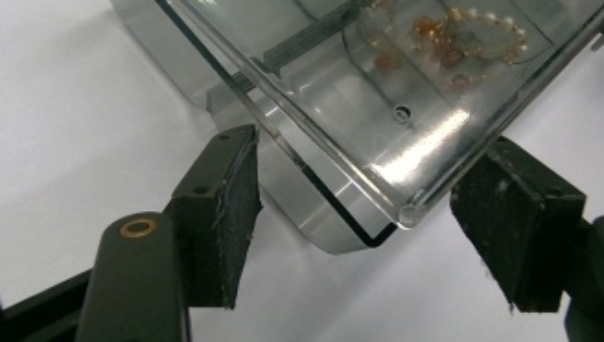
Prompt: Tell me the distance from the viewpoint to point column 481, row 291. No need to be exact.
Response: around 6 inches

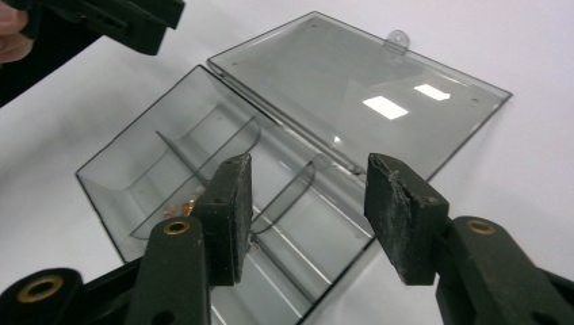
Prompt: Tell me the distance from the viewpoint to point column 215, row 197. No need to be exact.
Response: around 3 inches

